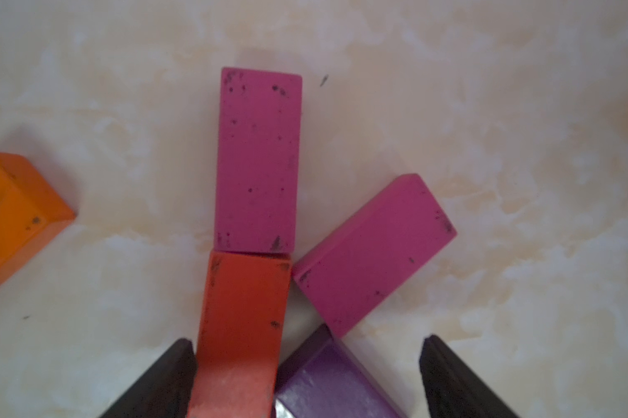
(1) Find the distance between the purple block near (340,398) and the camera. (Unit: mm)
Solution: 106 millimeters.
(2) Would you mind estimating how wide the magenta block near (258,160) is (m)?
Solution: 0.029 meters.
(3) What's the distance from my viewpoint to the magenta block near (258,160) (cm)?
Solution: 10.0 centimeters.
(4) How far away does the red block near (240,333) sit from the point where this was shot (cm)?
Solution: 10.2 centimeters.
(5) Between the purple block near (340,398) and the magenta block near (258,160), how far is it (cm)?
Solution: 8.9 centimeters.
